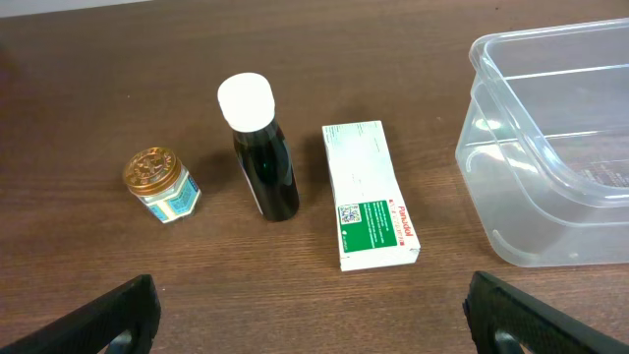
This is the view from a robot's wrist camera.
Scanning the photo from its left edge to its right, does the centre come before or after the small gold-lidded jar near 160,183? After.
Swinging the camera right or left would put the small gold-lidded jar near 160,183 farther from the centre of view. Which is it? Right.
